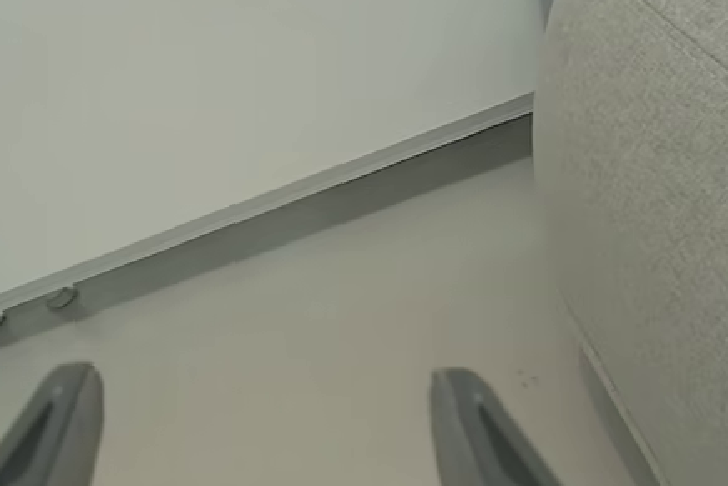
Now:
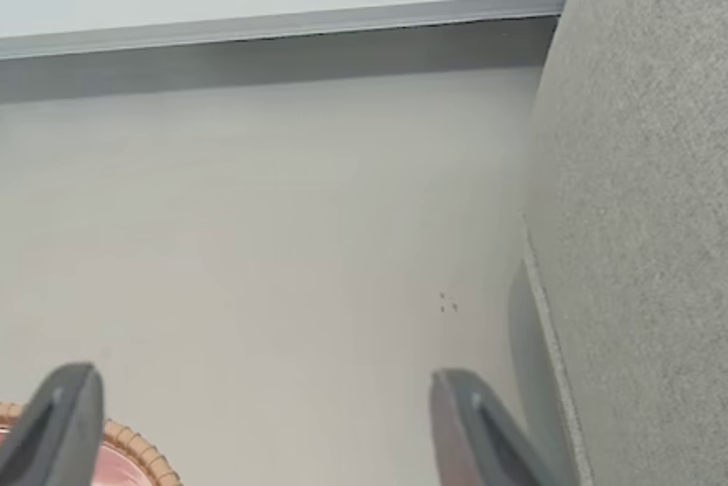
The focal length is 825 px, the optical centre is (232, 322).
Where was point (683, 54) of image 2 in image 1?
[616, 146]
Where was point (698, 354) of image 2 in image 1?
[696, 374]
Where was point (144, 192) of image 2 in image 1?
[240, 353]
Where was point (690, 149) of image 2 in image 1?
[641, 218]
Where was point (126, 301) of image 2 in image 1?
[247, 450]
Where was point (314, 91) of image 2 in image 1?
[363, 226]
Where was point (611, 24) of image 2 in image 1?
[564, 131]
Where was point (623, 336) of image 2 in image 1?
[651, 373]
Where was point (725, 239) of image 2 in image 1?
[683, 281]
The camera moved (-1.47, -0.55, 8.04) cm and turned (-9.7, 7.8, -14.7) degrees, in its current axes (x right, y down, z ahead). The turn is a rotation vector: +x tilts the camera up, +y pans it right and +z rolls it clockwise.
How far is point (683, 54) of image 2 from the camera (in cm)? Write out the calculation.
In image 1: (616, 146)
Lens distortion: small
Without the rotation = (616, 146) rotated by (9.7, -7.8, 14.7) degrees = (548, 99)
Disparity in x = 548 - 683 = -135 px
Pixels from centre = 548 - 232 = 316 px
Depth = (focal length × move right - pixels from centre × move ahead) / disparity = (825 × (-1.47) - 316 × 8.04) / (-135) = (-1212.75 - 2540.64) / (-135) = -3753.39 / (-135) = 27.8 cm
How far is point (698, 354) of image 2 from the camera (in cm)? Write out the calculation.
In image 1: (696, 374)
Lens distortion: small
Without the rotation = (696, 374) rotated by (9.7, -7.8, 14.7) degrees = (547, 331)
Disparity in x = 547 - 698 = -151 px
Pixels from centre = 547 - 232 = 315 px
Depth = (focal length × move right - pixels from centre × move ahead) / disparity = (825 × (-1.47) - 315 × 8.04) / (-151) = (-1212.75 - 2532.6) / (-151) = -3745.35 / (-151) = 24.8 cm
